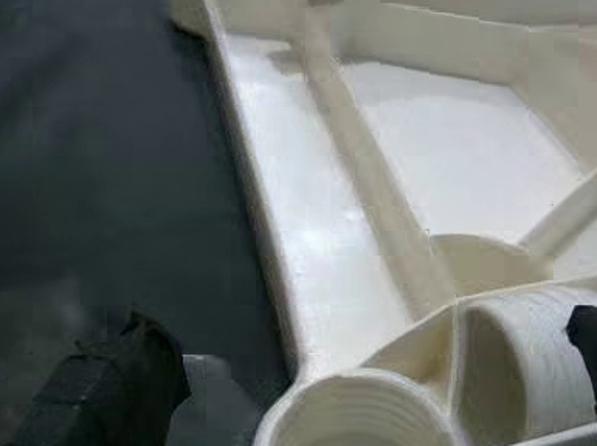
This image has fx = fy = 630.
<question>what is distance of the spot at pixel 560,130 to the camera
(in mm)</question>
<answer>Approximately 297 mm.</answer>
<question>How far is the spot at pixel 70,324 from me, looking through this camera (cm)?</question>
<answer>Its depth is about 22.9 cm.</answer>
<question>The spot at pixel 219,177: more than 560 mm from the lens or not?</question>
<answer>No.</answer>
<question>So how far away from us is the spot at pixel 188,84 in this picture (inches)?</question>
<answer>Close to 13.2 in.</answer>
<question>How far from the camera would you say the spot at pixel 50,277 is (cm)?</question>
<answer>It's 24.5 cm away.</answer>
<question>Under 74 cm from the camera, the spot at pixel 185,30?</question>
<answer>Yes.</answer>
